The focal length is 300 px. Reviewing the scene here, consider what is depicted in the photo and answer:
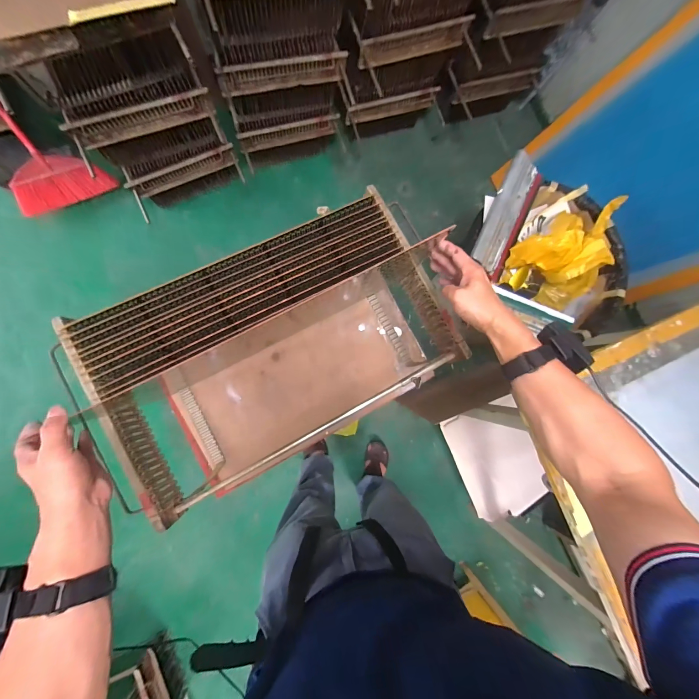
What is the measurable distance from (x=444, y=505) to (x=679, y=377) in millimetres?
974

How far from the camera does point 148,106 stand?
0.900 metres

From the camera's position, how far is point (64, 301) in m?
1.247

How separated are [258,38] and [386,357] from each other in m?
1.003

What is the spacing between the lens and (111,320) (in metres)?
0.514

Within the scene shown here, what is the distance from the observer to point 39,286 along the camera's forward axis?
1.246 metres

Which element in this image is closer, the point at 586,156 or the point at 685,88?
the point at 685,88

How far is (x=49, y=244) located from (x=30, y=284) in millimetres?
185

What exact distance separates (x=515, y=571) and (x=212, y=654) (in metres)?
1.485

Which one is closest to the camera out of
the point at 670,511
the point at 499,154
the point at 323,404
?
the point at 670,511

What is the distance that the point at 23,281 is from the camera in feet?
4.064

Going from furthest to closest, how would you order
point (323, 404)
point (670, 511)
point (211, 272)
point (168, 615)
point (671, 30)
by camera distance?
point (168, 615)
point (671, 30)
point (323, 404)
point (211, 272)
point (670, 511)

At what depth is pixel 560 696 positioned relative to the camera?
19.7 centimetres

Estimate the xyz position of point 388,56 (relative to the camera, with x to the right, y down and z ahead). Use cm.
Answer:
(13.5, -101.5, 102.6)

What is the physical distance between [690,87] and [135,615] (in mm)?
2986

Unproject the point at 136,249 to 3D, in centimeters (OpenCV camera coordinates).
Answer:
(-94.3, -44.1, 131.0)

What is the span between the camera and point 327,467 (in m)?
1.157

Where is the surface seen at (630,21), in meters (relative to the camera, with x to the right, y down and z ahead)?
(1.003, -1.168, 1.056)

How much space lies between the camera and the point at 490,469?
4.070ft

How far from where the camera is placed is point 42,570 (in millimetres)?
296

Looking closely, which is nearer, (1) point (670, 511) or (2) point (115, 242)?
(1) point (670, 511)

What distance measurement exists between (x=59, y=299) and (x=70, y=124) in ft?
2.373

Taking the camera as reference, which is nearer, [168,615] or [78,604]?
[78,604]
